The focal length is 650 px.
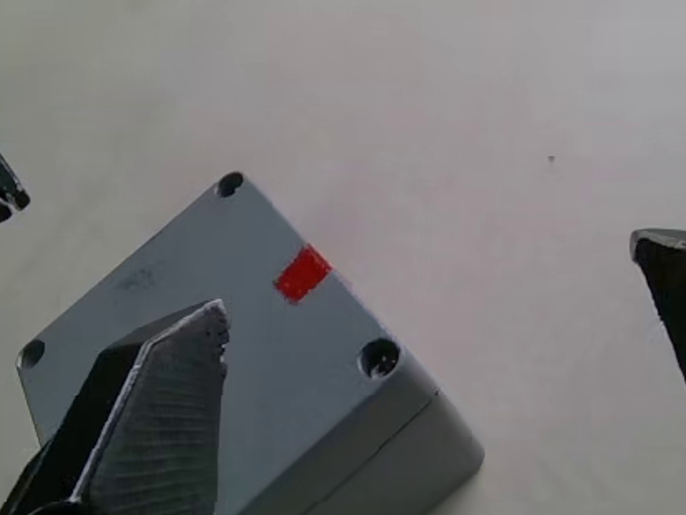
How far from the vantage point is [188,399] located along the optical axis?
0.089 m

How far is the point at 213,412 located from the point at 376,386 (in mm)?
28

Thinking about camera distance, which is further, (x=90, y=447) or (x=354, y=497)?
(x=354, y=497)

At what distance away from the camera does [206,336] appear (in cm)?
10.2

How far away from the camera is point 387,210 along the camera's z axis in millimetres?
203

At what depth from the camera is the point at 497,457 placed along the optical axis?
149mm

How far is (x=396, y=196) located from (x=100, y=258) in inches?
4.50

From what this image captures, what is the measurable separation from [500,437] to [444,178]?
0.276 ft

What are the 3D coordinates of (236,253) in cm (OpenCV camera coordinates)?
(-2.3, -0.1, 14.6)

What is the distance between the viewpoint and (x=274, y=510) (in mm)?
116

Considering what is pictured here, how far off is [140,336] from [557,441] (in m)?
0.101

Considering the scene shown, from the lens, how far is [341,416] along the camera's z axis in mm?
111

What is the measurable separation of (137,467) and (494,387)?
0.107 m

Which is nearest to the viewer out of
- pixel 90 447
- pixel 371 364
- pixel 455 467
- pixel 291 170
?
pixel 90 447

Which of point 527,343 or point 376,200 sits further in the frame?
point 376,200

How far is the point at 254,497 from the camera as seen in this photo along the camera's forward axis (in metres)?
0.111

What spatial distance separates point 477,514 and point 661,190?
99mm

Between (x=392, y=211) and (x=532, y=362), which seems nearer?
(x=532, y=362)

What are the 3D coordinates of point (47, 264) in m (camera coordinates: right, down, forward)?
(-0.112, 0.003, 0.252)

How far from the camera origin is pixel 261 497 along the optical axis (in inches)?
4.42

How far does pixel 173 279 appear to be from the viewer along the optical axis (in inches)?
5.94

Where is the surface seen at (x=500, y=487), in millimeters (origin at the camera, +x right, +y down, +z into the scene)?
(36, 52, 145)

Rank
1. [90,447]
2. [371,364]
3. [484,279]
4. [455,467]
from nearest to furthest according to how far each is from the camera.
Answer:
[90,447]
[371,364]
[455,467]
[484,279]
